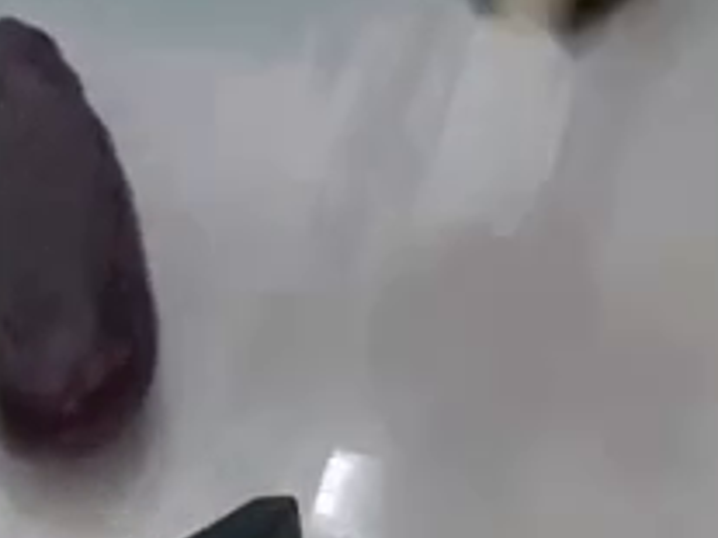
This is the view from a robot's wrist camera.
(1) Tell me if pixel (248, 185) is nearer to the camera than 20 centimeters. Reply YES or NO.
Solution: NO.
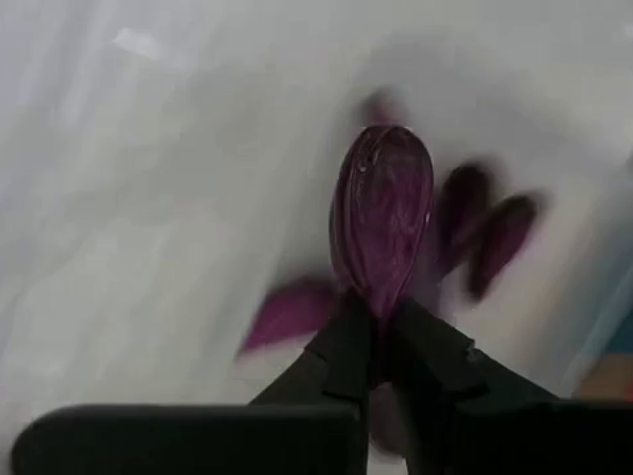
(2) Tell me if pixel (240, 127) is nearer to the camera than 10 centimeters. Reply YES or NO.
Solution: NO.
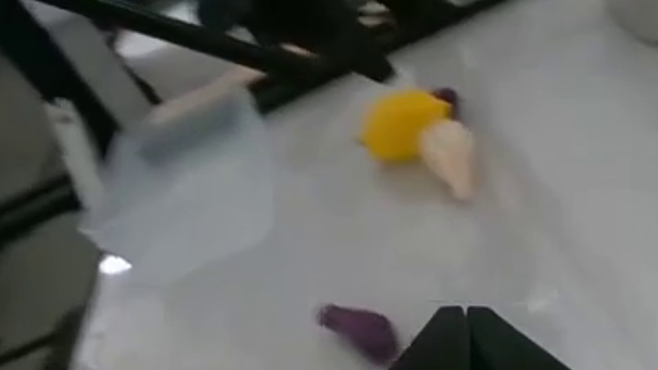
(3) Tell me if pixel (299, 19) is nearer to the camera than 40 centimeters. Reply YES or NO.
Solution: YES.
